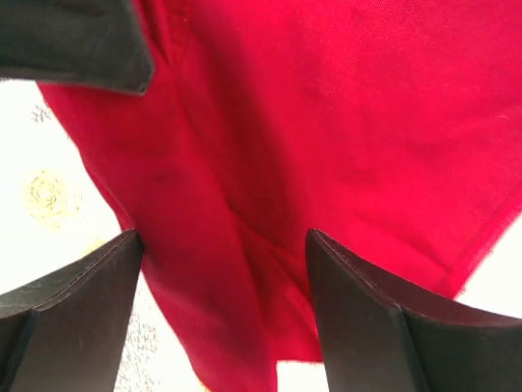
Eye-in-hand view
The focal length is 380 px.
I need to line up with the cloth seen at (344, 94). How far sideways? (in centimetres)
Something like 4.9 centimetres right.
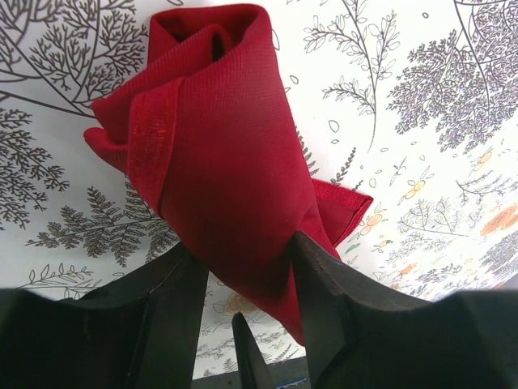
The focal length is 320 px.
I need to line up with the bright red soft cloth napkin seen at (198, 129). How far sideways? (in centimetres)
Something like 1.2 centimetres left.
